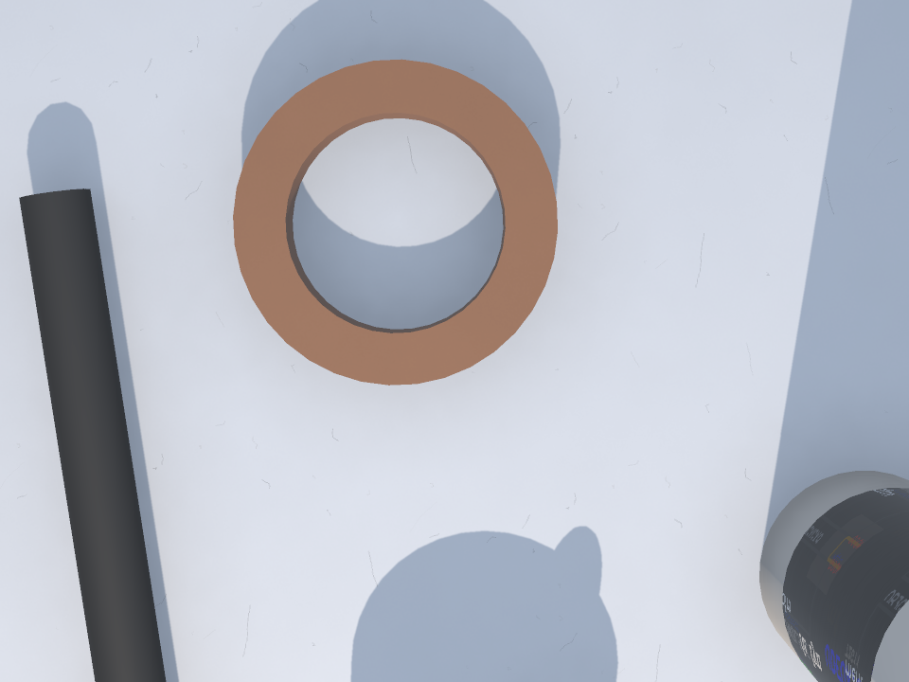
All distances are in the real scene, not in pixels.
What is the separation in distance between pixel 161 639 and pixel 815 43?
321mm

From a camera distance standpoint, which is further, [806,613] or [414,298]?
[414,298]

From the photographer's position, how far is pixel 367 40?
0.55 m

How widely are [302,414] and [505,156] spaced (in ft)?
0.39

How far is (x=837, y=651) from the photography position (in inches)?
17.68

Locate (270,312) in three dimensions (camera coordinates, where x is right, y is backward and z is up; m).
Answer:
(-0.064, -0.533, 0.010)

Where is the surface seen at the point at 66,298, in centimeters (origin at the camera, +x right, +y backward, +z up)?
(-13.4, -53.2, 1.5)

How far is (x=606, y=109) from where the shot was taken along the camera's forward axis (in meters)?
0.55

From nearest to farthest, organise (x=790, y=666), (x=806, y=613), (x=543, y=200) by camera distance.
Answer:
(x=806, y=613)
(x=543, y=200)
(x=790, y=666)

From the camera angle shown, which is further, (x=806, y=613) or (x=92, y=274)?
(x=92, y=274)

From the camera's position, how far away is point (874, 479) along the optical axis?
540 millimetres

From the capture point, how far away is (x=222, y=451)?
1.839 ft

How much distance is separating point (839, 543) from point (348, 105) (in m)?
0.22

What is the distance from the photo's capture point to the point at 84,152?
0.55 metres

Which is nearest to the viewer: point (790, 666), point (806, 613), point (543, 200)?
point (806, 613)

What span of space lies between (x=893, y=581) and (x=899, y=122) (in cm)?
19.4

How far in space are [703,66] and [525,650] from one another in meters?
0.22

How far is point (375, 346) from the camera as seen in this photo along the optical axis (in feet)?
1.75

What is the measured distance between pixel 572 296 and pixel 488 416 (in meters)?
0.05

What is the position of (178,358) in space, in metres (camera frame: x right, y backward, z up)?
(-0.100, -0.558, -0.006)

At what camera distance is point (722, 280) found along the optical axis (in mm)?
557

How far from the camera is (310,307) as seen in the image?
0.53m
